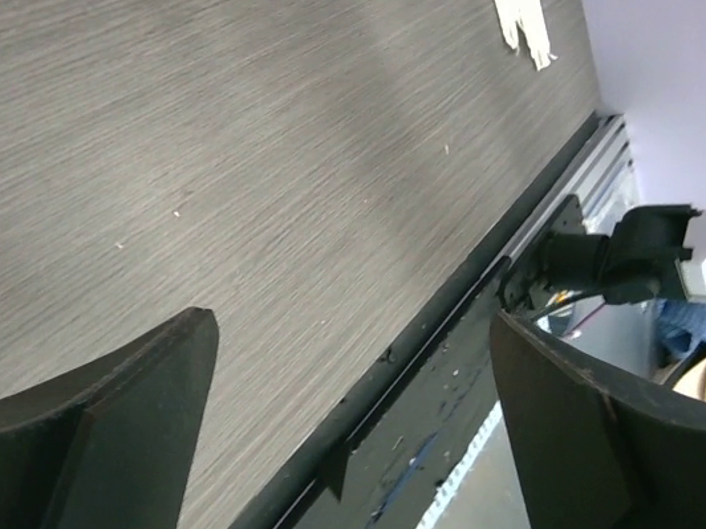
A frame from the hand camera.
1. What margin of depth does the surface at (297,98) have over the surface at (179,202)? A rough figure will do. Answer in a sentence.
The depth gap between the surface at (179,202) and the farther surface at (297,98) is 52 mm.
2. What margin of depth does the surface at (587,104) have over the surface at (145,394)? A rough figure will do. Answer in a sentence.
The depth gap between the surface at (145,394) and the farther surface at (587,104) is 548 mm.
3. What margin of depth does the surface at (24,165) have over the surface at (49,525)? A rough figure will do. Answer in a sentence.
The depth gap between the surface at (49,525) and the farther surface at (24,165) is 162 mm.
